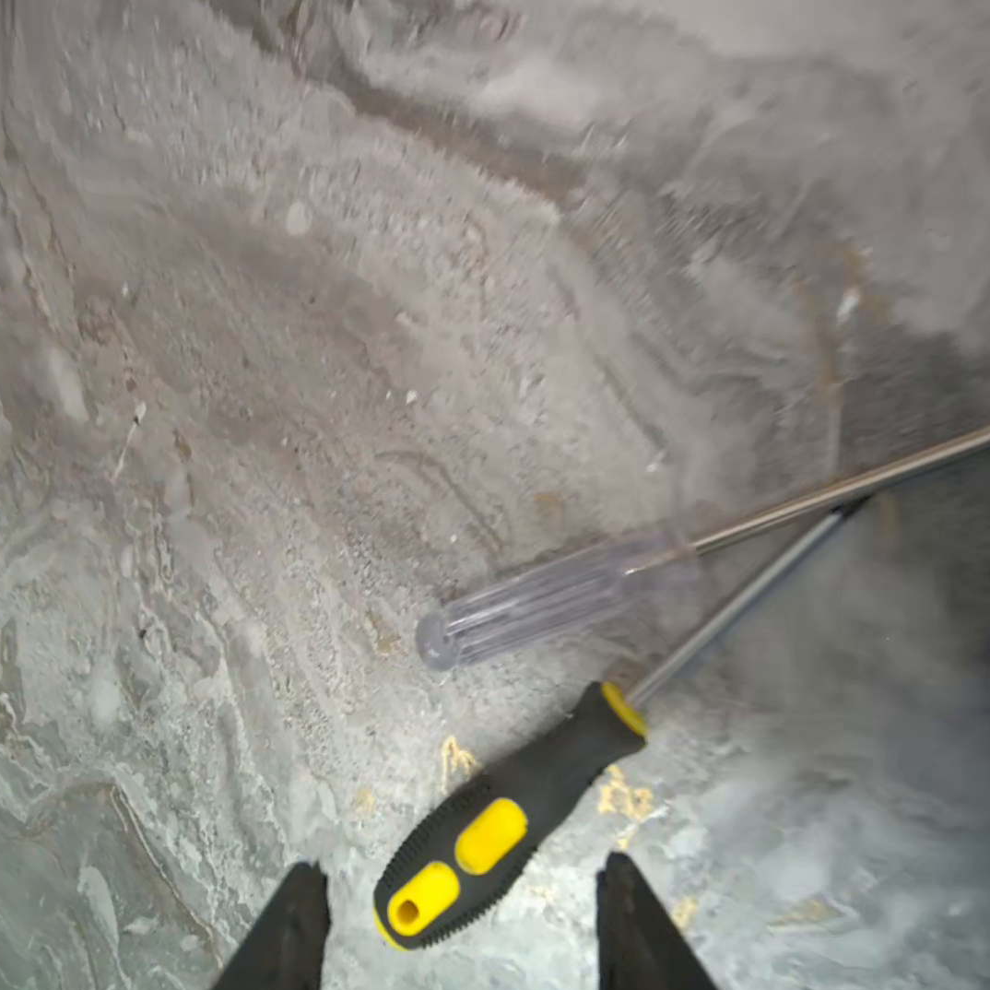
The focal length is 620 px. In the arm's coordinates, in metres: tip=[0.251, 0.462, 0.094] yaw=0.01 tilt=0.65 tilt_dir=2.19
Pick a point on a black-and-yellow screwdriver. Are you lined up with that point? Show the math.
Black-and-yellow screwdriver: at (500, 832)
Where the gripper would land, going straight down: (538, 778)
Error right in the picture ≈ -0.009 m
Error up in the picture ≈ -0.012 m
Picture right, in the arm's axes = (cos(yaw), sin(yaw)) = (cos(0.01), sin(0.01)) = (1.000, 0.010)
Picture up, in the arm's axes = (-sin(yaw), cos(yaw)) = (-0.010, 1.000)
Move = error right · picture right + error up · picture up = -0.009 · (1.000, 0.010) + (-0.012) · (-0.010, 1.000) = (-0.009, -0.012) m
New position = tip + move = (0.251, 0.462) + (-0.009, -0.012) = (0.242, 0.450) m
Length of the move = √((-0.009)² + (-0.012)²) = 0.015 m
Lined up (within 0.02 m)? 0.015 < 0.02, so yes
